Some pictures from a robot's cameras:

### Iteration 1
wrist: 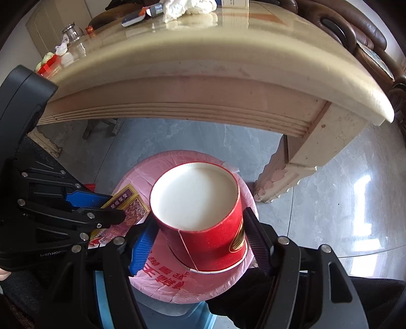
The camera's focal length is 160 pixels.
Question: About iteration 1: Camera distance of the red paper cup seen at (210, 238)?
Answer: 77 millimetres


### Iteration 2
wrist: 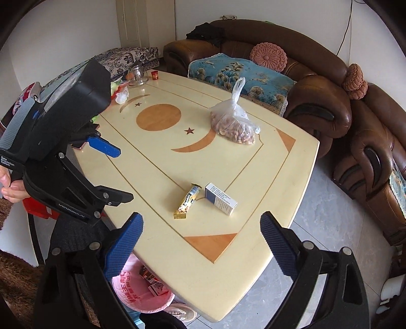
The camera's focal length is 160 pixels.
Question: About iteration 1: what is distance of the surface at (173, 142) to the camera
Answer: 607 millimetres

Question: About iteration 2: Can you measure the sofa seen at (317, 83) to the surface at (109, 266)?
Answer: 1257 millimetres

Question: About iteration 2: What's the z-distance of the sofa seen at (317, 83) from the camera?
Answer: 722 millimetres

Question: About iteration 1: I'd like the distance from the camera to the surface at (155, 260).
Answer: 290 millimetres

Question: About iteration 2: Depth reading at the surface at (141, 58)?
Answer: 1511 millimetres

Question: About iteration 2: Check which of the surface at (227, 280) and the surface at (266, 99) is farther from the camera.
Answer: The surface at (266, 99)

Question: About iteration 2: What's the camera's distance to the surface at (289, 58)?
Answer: 1022 millimetres

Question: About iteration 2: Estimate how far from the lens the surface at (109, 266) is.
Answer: 60 millimetres

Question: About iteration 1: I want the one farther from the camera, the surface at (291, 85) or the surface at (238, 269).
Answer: The surface at (238, 269)

